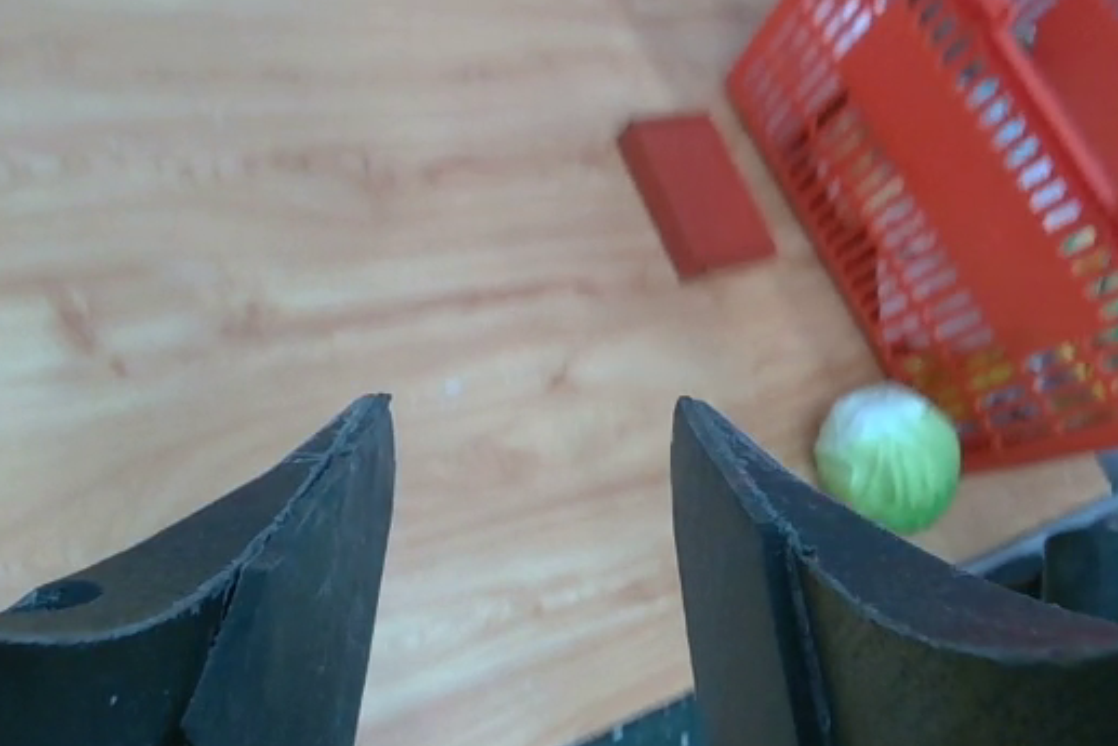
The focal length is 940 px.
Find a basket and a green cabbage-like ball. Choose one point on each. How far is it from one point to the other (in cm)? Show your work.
Basket: at (1017, 130), depth ≈ 60.5 cm
Green cabbage-like ball: at (889, 450), depth ≈ 60.7 cm
Difference across the image ≈ 22.4 cm
Depth difference = 60.7 − 60.5 = 0.2 cm
Total distance = √(difference across the image² + depth difference²) = √(22.4² + 0.2²) = 22.4 cm
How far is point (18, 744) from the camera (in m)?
0.048
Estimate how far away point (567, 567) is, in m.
0.552
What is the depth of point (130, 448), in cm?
47.2
